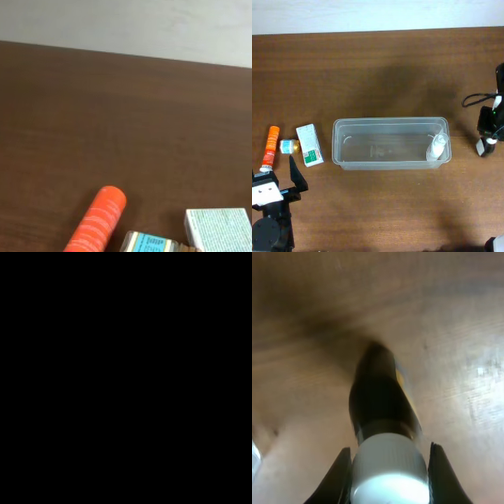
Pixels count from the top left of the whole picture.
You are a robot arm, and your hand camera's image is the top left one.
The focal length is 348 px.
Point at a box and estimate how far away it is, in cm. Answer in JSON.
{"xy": [226, 246], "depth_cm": 26.0}
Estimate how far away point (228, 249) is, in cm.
25.8
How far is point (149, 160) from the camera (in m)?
0.389
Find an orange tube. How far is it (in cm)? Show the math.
Pixel: (89, 239)
Endpoints: (75, 231), (104, 248)
Size in pixels = √((104 − 75)² + (248 − 231)²) = 34 px
Real size ≈ 2.6 cm
Distance = focal length × real size ÷ size in pixels = 348 × 2.6 ÷ 34 = 26.6 cm
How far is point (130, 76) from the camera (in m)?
0.575
